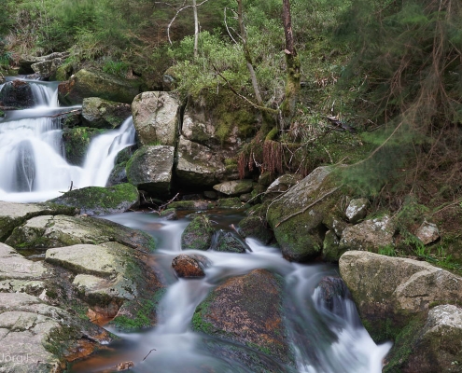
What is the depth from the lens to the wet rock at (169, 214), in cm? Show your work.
Edge pixels: (159, 214), (177, 214)
Real size across the view ≈ 36.4 cm
Apparent size = 177 − 159 = 18 px
Focal length ≈ 410 px
Distance from the camera = focal length × real size / apparent size = 410 × 36.4 / 18 = 829.1 cm
